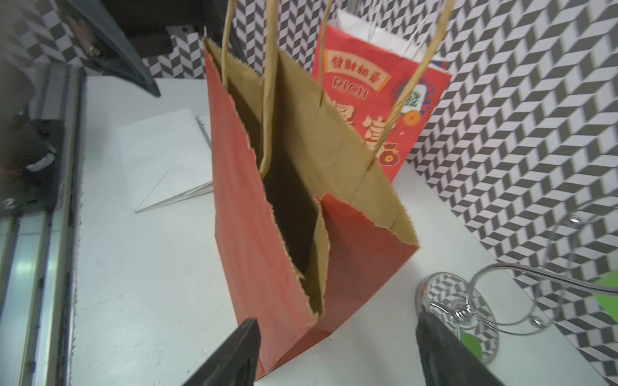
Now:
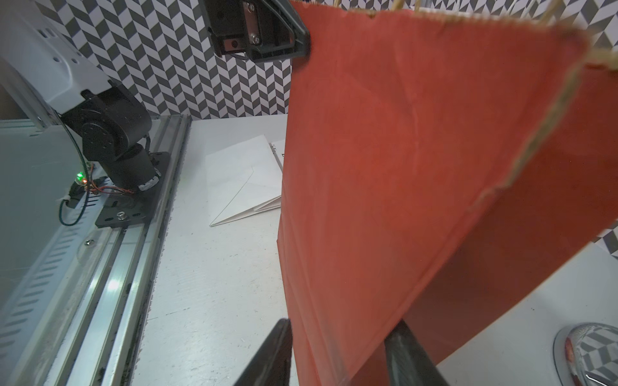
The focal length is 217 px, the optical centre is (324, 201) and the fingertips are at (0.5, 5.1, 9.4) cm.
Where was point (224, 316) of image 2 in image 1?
[163, 297]
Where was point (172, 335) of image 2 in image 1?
[107, 321]
